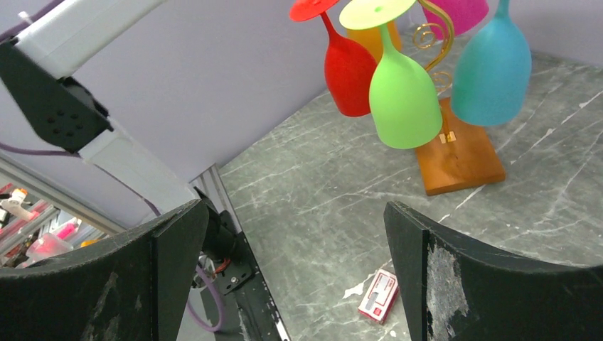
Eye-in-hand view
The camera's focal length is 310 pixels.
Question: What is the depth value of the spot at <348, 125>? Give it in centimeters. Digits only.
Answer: 73.1

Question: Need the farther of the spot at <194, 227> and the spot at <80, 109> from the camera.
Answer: spot at <80, 109>

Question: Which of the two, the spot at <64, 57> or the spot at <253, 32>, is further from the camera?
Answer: spot at <253, 32>

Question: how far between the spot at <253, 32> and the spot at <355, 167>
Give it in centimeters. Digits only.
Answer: 39.6

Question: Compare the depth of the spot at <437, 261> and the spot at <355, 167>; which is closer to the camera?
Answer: spot at <437, 261>

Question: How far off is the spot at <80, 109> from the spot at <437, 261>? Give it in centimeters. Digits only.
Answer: 43.1

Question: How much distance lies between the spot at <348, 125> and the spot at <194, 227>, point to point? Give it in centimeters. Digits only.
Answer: 62.8

